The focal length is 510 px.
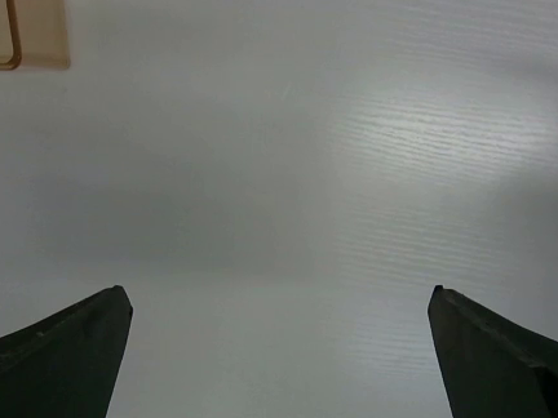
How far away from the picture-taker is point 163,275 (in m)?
0.312

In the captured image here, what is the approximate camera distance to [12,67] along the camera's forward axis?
289 millimetres

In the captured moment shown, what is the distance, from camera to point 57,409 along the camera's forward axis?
10.7 centimetres

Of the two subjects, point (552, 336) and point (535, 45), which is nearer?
point (535, 45)

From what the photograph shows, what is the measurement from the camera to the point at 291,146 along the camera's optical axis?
0.295 metres

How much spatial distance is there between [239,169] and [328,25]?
94 mm

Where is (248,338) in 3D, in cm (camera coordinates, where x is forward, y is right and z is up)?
(32.0, -1.9, -8.3)

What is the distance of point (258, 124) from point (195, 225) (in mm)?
71

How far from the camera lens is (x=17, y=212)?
0.306 meters

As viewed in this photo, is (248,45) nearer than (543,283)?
Yes

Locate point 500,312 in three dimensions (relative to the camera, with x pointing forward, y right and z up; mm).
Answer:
(314, 142, -67)

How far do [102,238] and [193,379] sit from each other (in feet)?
0.355

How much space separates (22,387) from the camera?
0.094 metres

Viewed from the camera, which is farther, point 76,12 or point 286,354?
point 286,354

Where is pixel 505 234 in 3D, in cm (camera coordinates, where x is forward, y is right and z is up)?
(30.4, 13.9, -1.6)

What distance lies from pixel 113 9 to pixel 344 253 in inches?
7.44

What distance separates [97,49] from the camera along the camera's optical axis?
286 millimetres

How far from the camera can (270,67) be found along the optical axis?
28.7 centimetres

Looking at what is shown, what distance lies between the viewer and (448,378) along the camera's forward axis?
0.425ft

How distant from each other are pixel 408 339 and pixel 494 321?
0.727 ft

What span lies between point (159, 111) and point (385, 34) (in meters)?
0.133
